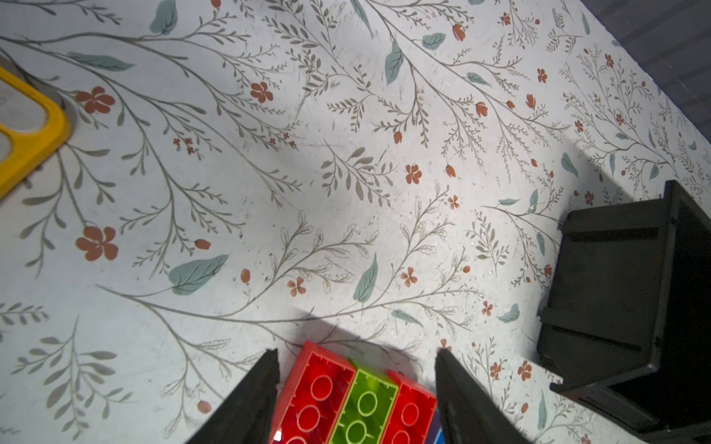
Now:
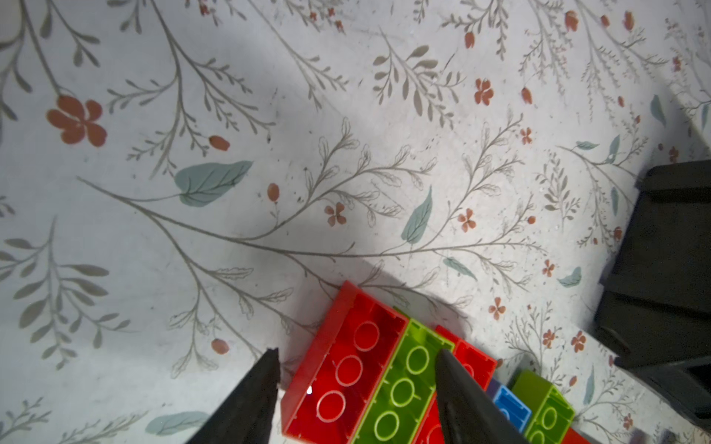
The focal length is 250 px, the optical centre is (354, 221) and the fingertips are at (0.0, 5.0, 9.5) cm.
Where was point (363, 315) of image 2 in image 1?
[318, 369]
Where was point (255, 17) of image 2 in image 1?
[228, 149]
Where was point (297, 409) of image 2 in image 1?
out of view
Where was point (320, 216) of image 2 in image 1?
[284, 289]
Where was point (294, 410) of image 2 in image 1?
out of view
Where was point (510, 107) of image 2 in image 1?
[437, 181]
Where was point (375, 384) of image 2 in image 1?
[331, 429]
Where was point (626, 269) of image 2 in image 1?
[559, 302]
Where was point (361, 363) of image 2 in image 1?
[318, 411]
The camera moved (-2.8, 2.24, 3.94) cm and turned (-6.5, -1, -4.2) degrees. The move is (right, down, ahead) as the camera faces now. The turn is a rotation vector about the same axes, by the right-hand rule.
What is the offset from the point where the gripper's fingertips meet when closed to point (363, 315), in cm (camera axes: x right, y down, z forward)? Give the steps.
Same point in image 1: (318, 369)
Lens distortion: small
Without the rotation = (318, 369) rotated by (6.5, 1, 4.2) degrees = (315, 330)
Parallax in x = 315 - 363 = -48 px
Pixels from centre = 315 - 354 = -39 px
Depth = (focal length * move right - pixels from centre * move ahead) / parallax = (250 * (-2.8) - (-39) * 3.94) / (-48) = (-700 - (-153.66)) / (-48) = -546.34 / (-48) = 11.4 cm
Right of the camera: about 0.4 cm
Down from the camera: about 4.0 cm
From the fingertips = (right, down, depth) - fingertips = (0.4, 4.0, 11.4) - (0.0, 5.0, 9.5) = (0.4, -1.0, 1.9) cm
Would the fingertips close on that exact spot? no
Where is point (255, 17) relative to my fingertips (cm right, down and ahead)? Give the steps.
Same point in image 1: (228, 149)
Lens distortion: small
Without the rotation = (228, 149) rotated by (6.5, 1, 4.2) degrees = (235, 109)
Parallax in y = 109 - 17 = 92 px
Pixels from centre = 109 - 221 = -112 px
Depth = (focal length * move down - pixels from centre * move ahead) / parallax = (250 * 2.24 - (-112) * 3.94) / 92 = (560 - (-441.28)) / 92 = 1001.28 / 92 = 10.9 cm
Right of the camera: about -4.4 cm
Down from the camera: about -8.4 cm
From the fingertips = (right, down, depth) - fingertips = (-4.4, -8.4, 10.9) - (0.0, 5.0, 9.5) = (-4.4, -13.4, 1.4) cm
Would the fingertips close on that exact spot? no
